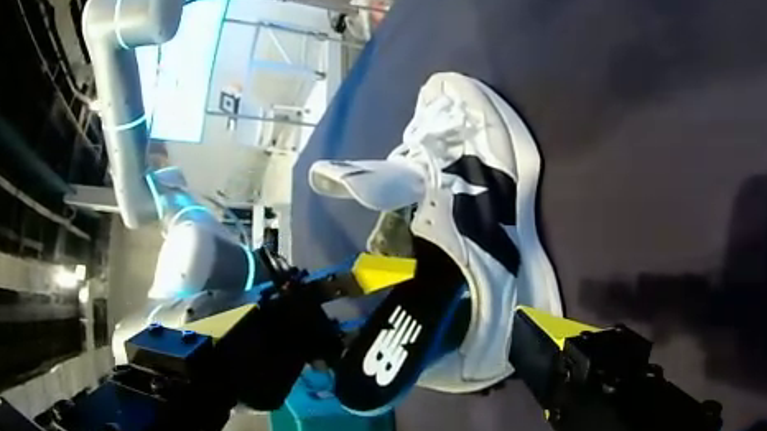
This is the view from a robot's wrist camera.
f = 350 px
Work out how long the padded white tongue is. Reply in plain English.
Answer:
Physically, the padded white tongue is about 8.0 cm in length.
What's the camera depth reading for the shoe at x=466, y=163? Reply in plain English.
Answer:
Along the camera's viewing axis, the shoe at x=466, y=163 is 26.3 cm out.
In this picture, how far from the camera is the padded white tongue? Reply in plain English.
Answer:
Seen from the camera, the padded white tongue lies at a depth of 22.7 cm.
